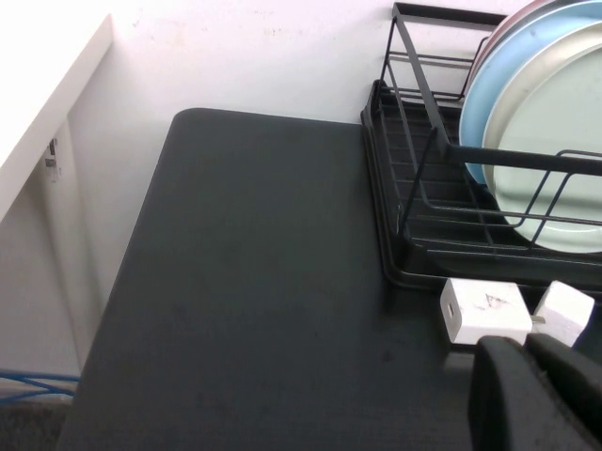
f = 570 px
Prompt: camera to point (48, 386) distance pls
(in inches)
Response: 45.2 in

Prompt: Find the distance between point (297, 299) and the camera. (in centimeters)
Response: 45.3 cm

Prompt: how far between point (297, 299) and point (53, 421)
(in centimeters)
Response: 96.9 cm

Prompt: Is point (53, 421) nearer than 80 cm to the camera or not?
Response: No

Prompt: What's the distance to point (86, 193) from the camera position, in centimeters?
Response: 85.6 cm

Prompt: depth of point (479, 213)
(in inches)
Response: 19.7 in

